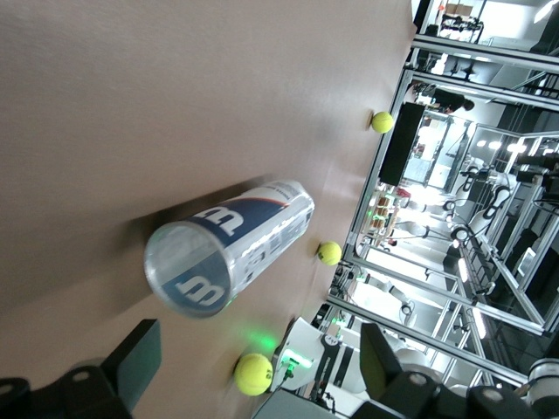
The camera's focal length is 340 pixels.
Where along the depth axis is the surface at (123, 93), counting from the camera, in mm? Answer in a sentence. The surface at (123, 93) sits 187mm from the camera.
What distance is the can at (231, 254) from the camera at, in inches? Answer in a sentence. The distance between the lens and the can at (231, 254) is 9.6in.
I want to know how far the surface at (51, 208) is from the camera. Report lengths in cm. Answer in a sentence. From the lens, the surface at (51, 208) is about 16.9cm away.
